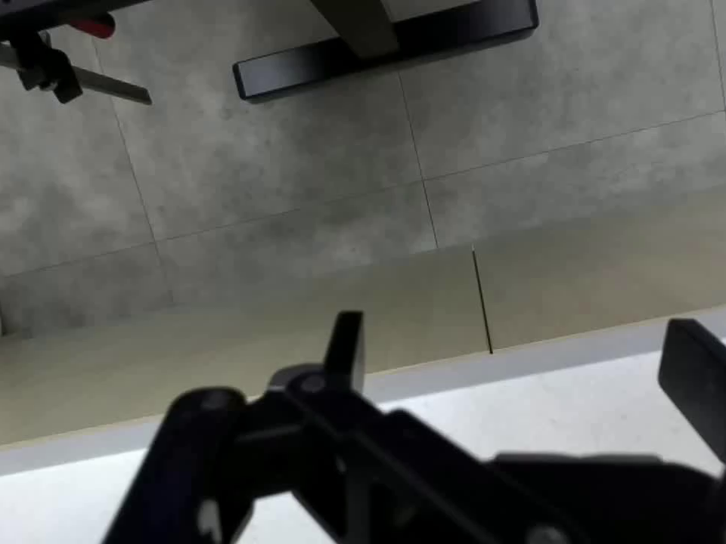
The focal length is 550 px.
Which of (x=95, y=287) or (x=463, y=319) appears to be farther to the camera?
(x=95, y=287)

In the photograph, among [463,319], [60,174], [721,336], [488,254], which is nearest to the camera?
[721,336]

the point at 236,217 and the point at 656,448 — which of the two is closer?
the point at 656,448

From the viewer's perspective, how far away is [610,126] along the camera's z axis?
108.3 cm

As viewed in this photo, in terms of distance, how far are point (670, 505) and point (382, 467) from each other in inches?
1.78

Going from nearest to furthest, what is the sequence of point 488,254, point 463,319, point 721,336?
point 721,336
point 463,319
point 488,254

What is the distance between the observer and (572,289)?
490 mm

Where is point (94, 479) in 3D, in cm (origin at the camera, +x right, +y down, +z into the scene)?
(-15.7, 12.2, 34.2)

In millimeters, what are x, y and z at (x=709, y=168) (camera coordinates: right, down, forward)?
(697, -210, 1060)

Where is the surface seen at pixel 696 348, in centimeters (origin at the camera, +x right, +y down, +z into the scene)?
(8.5, 2.0, 13.4)

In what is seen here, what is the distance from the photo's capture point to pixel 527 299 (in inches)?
19.14

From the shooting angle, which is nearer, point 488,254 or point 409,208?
point 488,254

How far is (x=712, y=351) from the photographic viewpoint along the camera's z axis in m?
0.128

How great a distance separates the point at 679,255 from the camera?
1.695 ft

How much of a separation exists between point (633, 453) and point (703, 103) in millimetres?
1028

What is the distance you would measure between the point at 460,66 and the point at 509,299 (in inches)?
29.75

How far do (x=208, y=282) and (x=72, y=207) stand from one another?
34.6cm

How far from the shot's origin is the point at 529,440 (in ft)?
0.944

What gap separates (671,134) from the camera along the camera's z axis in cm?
106.5

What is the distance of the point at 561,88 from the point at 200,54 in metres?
0.748

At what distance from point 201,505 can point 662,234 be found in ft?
2.263

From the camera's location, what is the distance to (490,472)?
3.25 inches

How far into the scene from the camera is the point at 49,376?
28.21 inches
